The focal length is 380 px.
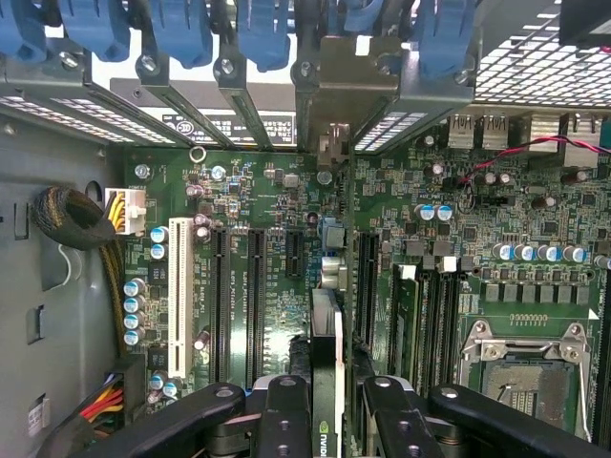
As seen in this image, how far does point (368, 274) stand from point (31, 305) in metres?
0.157

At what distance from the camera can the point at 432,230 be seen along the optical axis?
0.689 feet

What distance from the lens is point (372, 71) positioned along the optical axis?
3.84 inches

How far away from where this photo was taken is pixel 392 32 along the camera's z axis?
9.5 centimetres

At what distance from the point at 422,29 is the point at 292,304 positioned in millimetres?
157

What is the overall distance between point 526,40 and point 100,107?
5.16 inches

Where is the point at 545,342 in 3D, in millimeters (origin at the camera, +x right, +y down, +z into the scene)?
(138, 63, 214)

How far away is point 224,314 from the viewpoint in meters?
0.211

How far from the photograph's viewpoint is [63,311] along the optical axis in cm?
16.9

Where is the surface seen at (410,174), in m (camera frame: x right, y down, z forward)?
(0.058, -0.033, 0.207)

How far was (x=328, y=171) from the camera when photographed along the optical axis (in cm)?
20.4

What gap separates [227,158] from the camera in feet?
0.675

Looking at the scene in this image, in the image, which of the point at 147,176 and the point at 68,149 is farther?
the point at 147,176

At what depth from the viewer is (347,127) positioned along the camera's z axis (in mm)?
145

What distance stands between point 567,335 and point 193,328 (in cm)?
21.5

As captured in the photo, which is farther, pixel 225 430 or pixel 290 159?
pixel 290 159

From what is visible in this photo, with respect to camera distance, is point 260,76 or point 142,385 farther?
point 142,385

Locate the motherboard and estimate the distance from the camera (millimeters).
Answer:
(267,191), 207 millimeters

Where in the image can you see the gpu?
(326,330)
